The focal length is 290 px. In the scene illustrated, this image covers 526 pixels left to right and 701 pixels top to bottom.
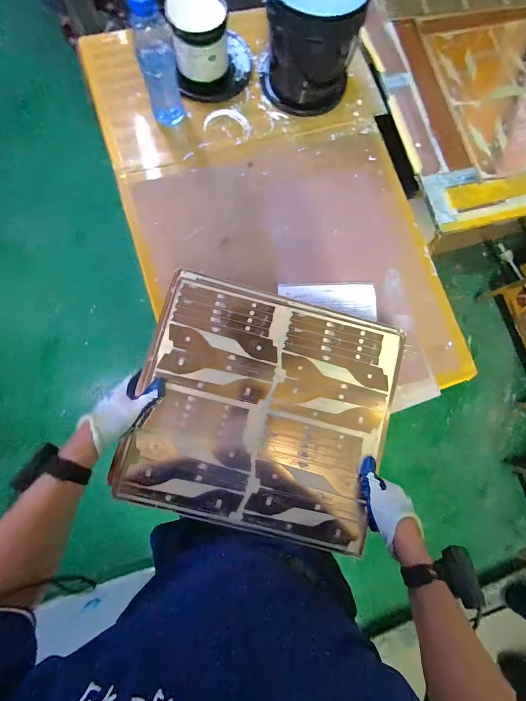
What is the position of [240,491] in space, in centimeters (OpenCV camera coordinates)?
(-3.9, 24.4, 50.7)

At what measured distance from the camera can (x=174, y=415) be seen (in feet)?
1.69

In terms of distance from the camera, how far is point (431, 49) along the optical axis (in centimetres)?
77.8

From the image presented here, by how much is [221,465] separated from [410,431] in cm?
123.2

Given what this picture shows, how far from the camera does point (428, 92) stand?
0.74 meters

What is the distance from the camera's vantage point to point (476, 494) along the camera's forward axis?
1.64 metres

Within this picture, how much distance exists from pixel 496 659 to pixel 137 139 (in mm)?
2404

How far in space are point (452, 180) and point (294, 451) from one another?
734mm

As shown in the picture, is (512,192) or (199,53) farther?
(512,192)

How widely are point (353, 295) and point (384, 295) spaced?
0.222 feet

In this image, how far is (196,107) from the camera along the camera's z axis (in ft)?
2.27

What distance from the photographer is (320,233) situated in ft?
2.19

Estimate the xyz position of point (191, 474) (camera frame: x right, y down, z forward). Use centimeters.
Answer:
(-12.4, 21.4, 50.5)

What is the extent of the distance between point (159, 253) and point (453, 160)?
2.473 ft

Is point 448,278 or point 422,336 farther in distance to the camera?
point 448,278

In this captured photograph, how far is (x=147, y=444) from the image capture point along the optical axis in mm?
501

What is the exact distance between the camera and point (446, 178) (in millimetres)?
704

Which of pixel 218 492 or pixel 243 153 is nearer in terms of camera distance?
pixel 218 492

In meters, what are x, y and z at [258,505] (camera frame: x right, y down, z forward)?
(-0.008, 0.267, 0.505)

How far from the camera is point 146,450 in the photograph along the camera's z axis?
498mm

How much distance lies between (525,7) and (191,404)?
1.45 meters

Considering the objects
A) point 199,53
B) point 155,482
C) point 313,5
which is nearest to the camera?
point 155,482

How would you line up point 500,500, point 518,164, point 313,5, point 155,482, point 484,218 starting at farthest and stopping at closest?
point 500,500 → point 518,164 → point 484,218 → point 313,5 → point 155,482
